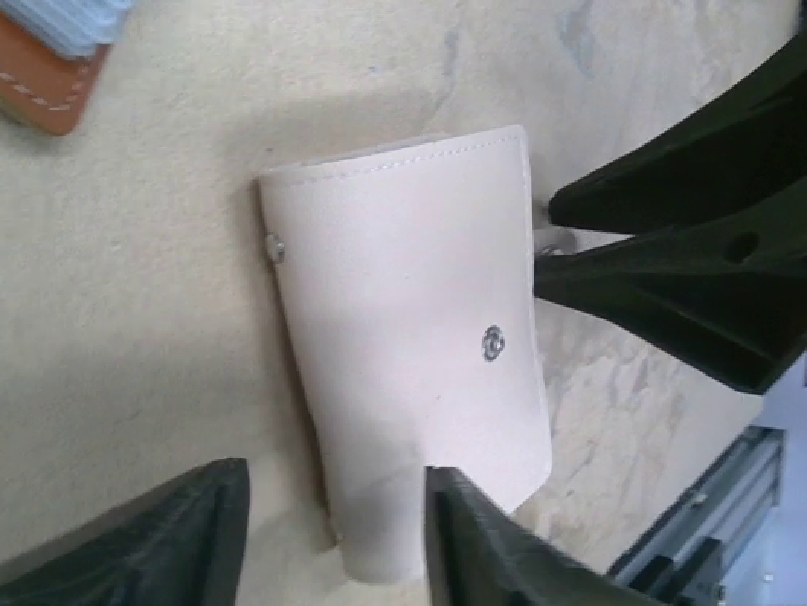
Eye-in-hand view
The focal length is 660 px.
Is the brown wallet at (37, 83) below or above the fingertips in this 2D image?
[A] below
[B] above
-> [B] above
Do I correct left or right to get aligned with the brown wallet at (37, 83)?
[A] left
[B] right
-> [A] left
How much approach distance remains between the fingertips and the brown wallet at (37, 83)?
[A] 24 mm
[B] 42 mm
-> [A] 24 mm
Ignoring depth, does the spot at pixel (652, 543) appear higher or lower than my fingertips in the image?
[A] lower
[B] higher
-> [A] lower
